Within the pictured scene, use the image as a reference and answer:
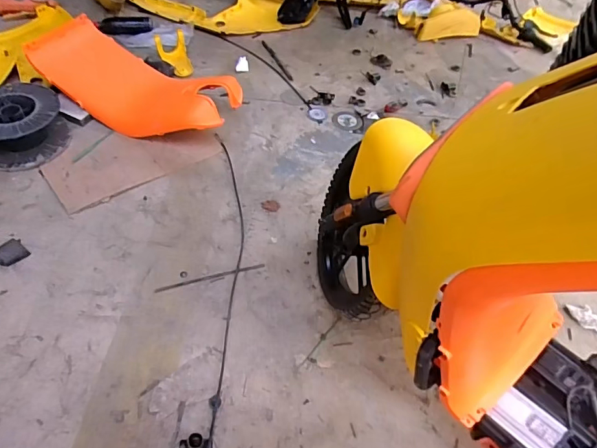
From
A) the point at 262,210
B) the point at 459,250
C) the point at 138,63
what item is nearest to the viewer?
the point at 459,250

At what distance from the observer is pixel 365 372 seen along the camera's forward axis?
0.959 meters

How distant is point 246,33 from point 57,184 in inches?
45.57

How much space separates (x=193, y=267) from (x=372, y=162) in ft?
1.754

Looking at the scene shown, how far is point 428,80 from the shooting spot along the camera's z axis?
1.873 meters

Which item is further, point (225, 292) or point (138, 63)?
point (138, 63)

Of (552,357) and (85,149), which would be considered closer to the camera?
(552,357)

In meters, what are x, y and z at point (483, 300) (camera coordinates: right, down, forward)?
(0.193, 0.081, 0.471)

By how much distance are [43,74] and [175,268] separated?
0.860 metres

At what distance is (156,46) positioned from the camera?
5.508 ft

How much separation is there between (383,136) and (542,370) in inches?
19.24

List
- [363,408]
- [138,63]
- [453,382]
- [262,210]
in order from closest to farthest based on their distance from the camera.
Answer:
[453,382], [363,408], [262,210], [138,63]

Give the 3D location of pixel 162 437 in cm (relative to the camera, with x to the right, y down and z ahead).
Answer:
(-26.4, 41.2, 78.9)

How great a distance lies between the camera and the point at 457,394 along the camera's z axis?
2.227 ft

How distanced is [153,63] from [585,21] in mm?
1335

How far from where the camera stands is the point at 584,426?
0.741 meters

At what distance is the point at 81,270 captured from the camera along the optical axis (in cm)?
99.6

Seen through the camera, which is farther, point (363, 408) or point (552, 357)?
point (363, 408)

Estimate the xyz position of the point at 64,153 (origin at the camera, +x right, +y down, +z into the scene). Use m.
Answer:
(-0.723, -0.218, 1.259)

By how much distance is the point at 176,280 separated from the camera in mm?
1029

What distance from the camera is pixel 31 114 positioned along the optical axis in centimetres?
119.4

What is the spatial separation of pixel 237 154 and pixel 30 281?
70.2cm

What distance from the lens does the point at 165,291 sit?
100.4cm
